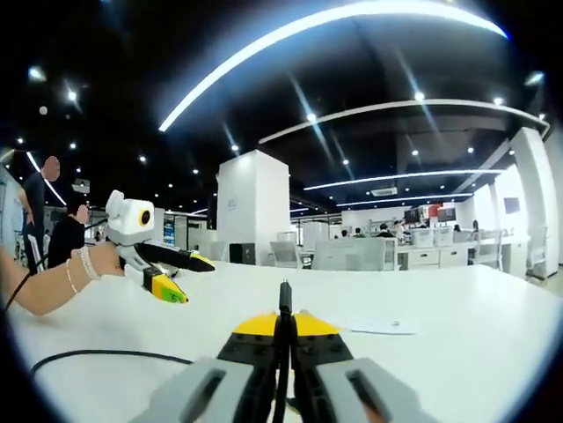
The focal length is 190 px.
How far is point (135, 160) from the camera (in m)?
3.213
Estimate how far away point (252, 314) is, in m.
0.380
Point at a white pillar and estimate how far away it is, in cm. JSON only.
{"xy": [252, 196], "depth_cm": 305.3}
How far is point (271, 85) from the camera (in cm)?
202.0
